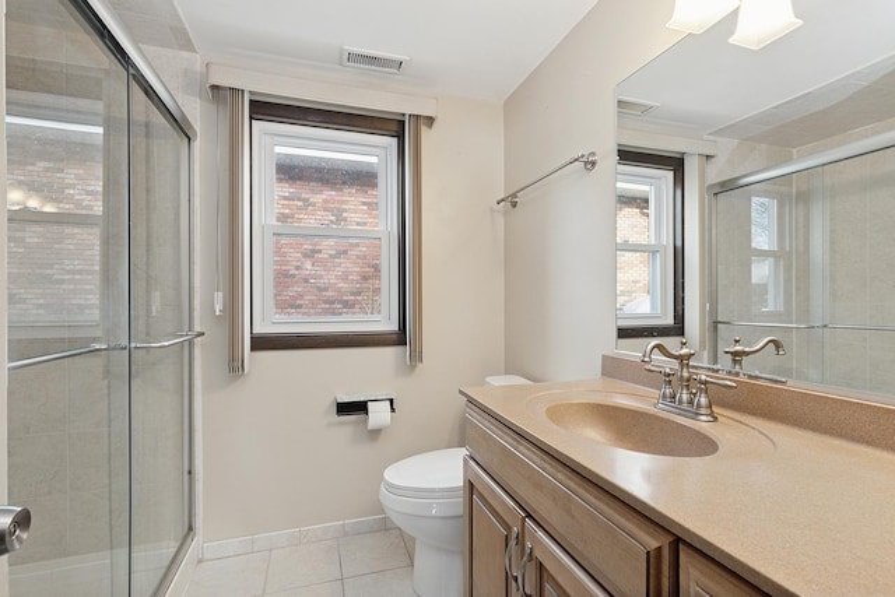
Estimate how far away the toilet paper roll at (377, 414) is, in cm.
202.7
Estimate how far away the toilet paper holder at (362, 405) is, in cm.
205.5
